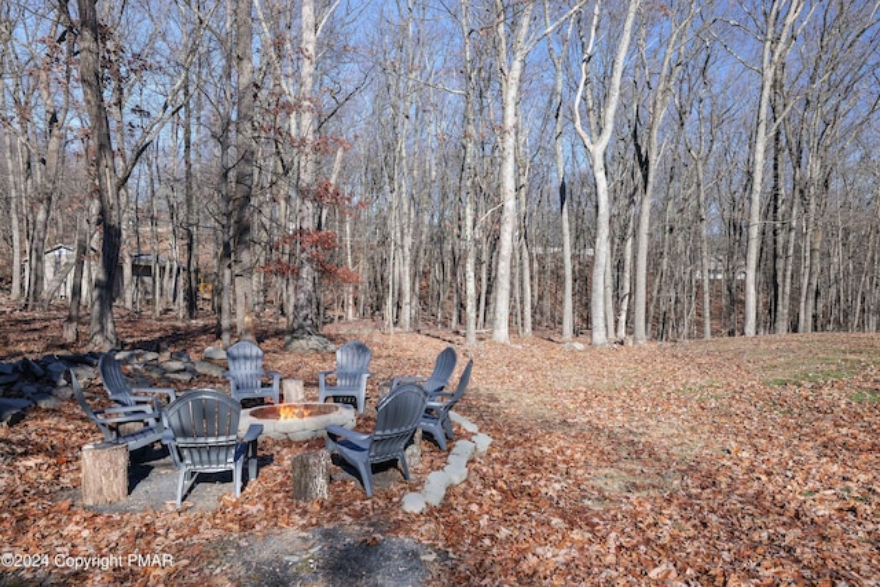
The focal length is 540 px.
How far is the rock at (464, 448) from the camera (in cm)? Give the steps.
Edge pixels: (449, 452), (475, 452)
Actual span ≈ 29.0 cm
Span in the image = 475 - 449 = 26 px
Depth = focal length · actual span / span in the image = 540 · 29.0 / 26 = 602.3 cm
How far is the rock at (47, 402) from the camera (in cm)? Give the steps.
Edge pixels: (33, 400), (61, 403)
Actual span ≈ 35.7 cm
Span in the image = √((61 - 33)² + (403 - 400)²) = 28 px
Depth = focal length · actual span / span in the image = 540 · 35.7 / 28 = 688.5 cm
